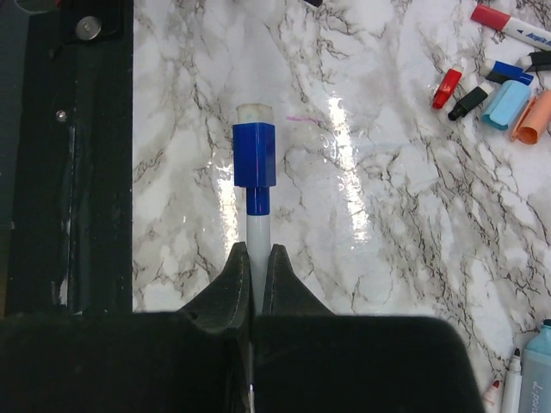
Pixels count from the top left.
I want to know how far pixel (468, 261) is from the camera. Reply in plain English. Around 266 millimeters.
Camera-to-pixel (454, 262) range? Reply in plain English. 268 millimeters or so.
Looking at this photo, is pixel (83, 303) or pixel (125, 83) farther from where the picture was taken? Reply in plain English. Pixel (125, 83) is further away.
How far do you reckon pixel (468, 261) is from pixel (244, 231)? Reply in plain English. approx 185 millimeters
quick q: pixel (244, 231) under 700 millimeters from the cam? (Y/N) Y
Measure pixel (365, 93) to pixel (125, 83), straight line. Reply in plain English. The distance is about 242 millimeters.
